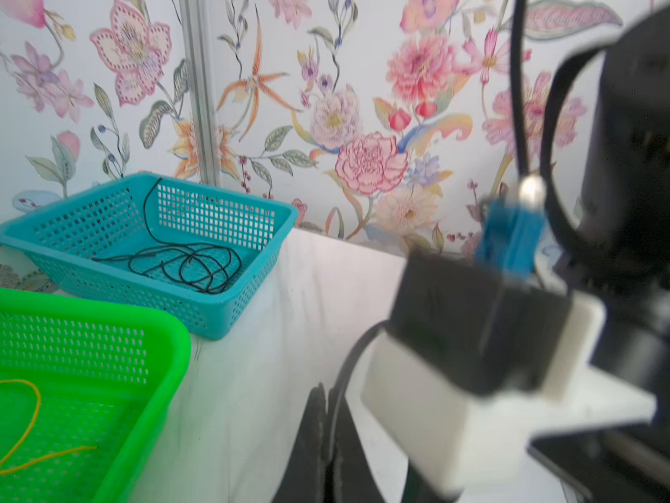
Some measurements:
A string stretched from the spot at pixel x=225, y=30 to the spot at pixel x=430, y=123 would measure 47.1 centimetres.
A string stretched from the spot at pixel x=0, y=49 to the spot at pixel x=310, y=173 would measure 50.2 centimetres.
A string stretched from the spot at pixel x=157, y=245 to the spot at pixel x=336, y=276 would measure 34.8 centimetres.
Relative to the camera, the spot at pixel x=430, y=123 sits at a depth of 56.4 centimetres.
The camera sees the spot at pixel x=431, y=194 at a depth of 62.6 centimetres.
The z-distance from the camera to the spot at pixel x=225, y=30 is 58.4 centimetres.
